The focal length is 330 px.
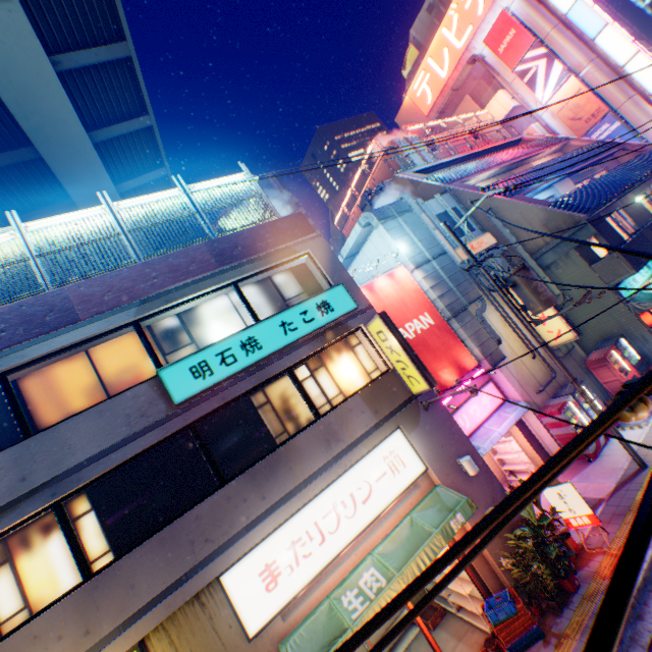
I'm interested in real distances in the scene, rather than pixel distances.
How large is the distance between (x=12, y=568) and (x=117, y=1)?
62.1 ft

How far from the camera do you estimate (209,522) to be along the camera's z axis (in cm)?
693

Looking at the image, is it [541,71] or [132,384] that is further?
[541,71]

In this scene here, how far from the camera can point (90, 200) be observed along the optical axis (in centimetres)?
1775

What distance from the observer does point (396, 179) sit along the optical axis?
2153 centimetres

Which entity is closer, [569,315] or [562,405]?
[562,405]

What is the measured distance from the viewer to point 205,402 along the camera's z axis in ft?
25.8

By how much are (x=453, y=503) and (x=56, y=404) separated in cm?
973

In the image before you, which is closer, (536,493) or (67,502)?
(536,493)

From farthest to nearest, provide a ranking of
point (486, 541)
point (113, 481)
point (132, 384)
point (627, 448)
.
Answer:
1. point (627, 448)
2. point (132, 384)
3. point (113, 481)
4. point (486, 541)

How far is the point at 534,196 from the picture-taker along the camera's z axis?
1992 cm

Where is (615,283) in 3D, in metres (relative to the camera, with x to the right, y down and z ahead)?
(13.00, -1.90, 14.62)

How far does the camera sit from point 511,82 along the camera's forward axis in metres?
32.0

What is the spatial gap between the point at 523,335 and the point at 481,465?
739 cm

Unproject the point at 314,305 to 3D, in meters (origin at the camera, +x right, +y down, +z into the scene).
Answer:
(-0.35, -0.63, 9.76)

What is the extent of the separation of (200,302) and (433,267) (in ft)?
31.4

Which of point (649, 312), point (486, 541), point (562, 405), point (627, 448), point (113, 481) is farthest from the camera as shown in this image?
point (649, 312)

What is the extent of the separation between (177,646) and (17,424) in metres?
5.67

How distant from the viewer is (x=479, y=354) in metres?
12.8

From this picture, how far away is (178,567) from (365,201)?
2277 cm

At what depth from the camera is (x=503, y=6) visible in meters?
30.1

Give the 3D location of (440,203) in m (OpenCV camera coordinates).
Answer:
(5.81, -6.23, 16.53)

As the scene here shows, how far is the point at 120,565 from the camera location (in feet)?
20.5
